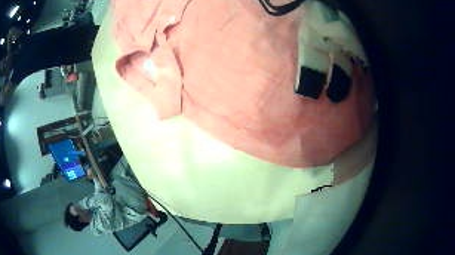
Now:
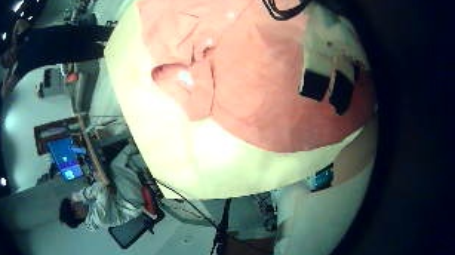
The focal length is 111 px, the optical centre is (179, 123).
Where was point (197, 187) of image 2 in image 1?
[186, 208]
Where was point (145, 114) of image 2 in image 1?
[128, 126]
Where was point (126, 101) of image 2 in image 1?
[111, 109]
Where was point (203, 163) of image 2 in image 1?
[191, 188]
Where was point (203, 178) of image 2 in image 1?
[192, 202]
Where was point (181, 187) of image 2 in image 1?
[169, 201]
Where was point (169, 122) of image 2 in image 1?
[151, 138]
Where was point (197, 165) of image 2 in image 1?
[184, 188]
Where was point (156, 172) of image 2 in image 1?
[145, 186]
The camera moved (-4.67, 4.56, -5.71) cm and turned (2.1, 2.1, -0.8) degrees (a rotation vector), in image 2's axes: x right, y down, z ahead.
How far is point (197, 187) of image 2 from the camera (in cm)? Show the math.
Same point in image 1: (186, 208)
Lens distortion: too large to triangulate
Depth by eye ≈ 29.7 cm
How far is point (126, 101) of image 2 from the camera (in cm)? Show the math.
Same point in image 1: (111, 109)
Lens distortion: too large to triangulate
Depth by eye ≈ 39.6 cm
